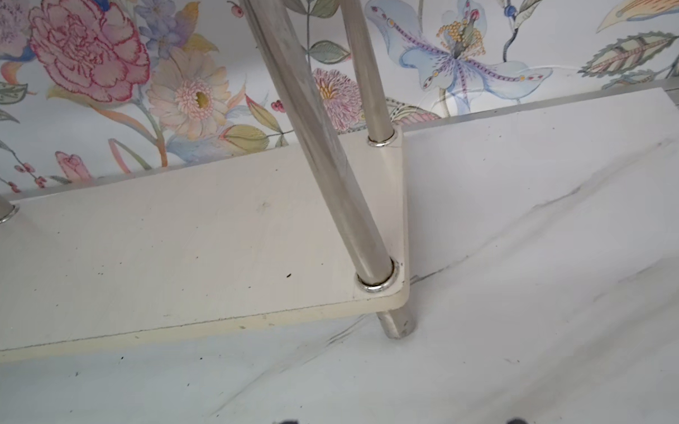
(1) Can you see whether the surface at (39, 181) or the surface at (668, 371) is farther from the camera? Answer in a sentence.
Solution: Of the surface at (39, 181) and the surface at (668, 371), the one with the larger depth is the surface at (39, 181).
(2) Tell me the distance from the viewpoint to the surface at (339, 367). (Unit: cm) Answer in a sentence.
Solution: From the viewpoint of this photo, the surface at (339, 367) is 29.9 cm away.
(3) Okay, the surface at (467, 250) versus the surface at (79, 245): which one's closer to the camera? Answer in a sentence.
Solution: Of the surface at (467, 250) and the surface at (79, 245), the camera is closer to the surface at (467, 250).
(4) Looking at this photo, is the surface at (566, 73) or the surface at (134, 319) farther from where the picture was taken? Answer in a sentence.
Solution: Comparing how far the surface at (566, 73) and the surface at (134, 319) are from the camera, the farther is the surface at (566, 73).
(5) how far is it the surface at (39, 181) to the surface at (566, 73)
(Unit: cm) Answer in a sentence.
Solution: The estimated distance from the surface at (566, 73) to the surface at (39, 181) is 85.2 cm.
